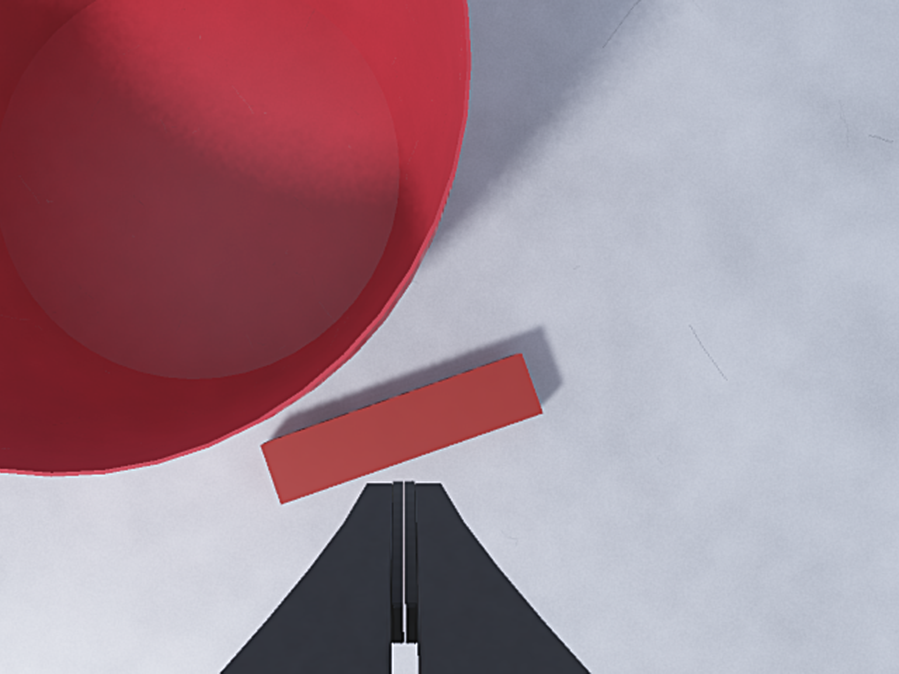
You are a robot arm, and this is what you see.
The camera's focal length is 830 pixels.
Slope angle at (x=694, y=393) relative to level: 0 degrees
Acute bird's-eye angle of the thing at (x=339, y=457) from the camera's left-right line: 20 degrees
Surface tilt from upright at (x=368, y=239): 90 degrees
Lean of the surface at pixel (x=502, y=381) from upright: 90 degrees
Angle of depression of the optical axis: 88 degrees
